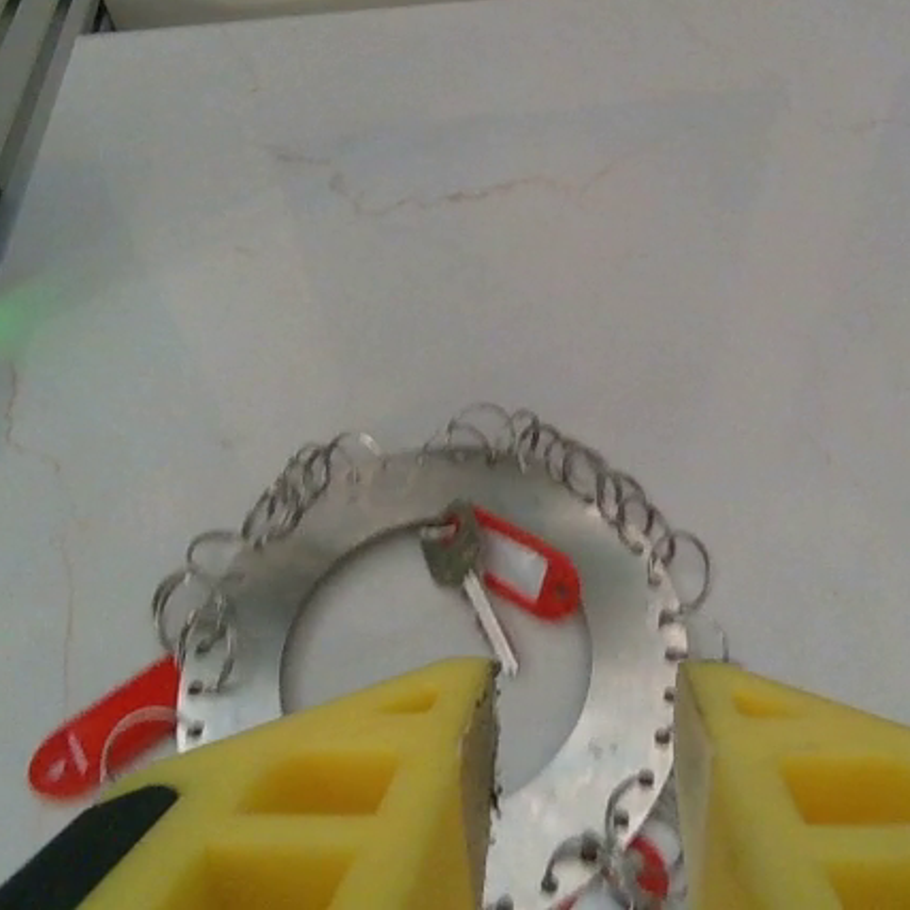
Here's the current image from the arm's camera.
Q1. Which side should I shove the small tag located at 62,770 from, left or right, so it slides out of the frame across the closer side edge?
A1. right

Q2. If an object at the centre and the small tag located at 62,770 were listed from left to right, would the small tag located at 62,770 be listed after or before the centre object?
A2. before

